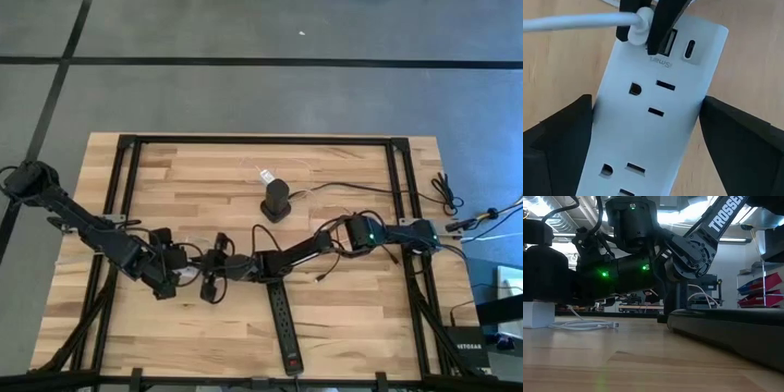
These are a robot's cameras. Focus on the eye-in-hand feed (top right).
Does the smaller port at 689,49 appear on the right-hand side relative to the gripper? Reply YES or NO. YES.
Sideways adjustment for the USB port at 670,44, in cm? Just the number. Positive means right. 1.1
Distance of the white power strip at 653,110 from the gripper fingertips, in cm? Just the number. 0.7
